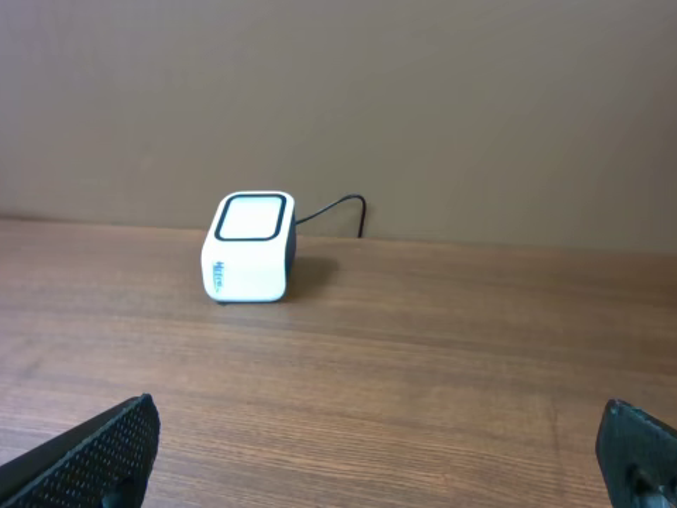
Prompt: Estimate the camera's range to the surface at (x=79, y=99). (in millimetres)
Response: 661 millimetres

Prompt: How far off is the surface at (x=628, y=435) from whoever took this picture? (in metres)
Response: 0.079 metres

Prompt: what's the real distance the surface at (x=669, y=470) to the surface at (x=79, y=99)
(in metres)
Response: 0.761 metres

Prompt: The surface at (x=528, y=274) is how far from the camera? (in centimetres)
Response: 52.9 centimetres

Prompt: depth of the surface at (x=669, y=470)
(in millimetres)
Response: 68 millimetres

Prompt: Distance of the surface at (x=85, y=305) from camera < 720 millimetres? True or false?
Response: True

